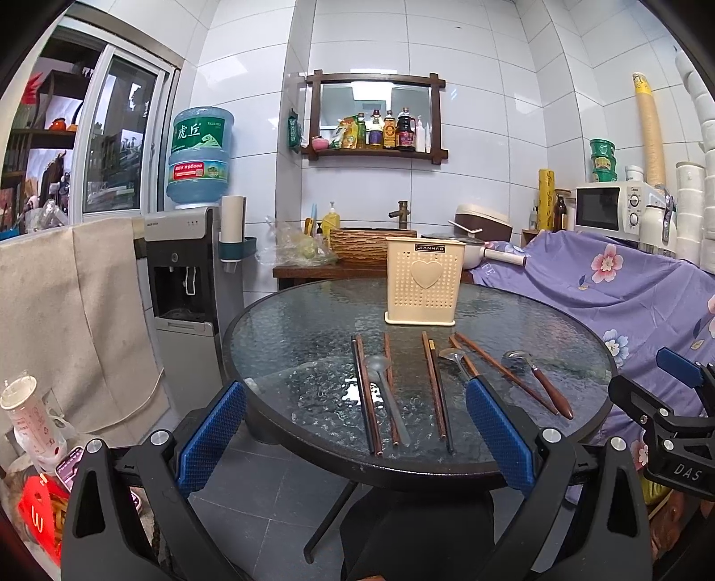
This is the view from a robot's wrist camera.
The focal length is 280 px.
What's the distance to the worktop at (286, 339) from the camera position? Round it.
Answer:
Somewhere near 17 in.
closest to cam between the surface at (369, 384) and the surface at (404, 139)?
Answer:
The closer one is the surface at (369, 384).
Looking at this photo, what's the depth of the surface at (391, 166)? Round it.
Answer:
Its depth is about 53 in.
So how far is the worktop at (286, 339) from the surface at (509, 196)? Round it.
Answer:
Straight line: 59 in.
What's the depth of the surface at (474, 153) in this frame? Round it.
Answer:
Maybe 50 in.
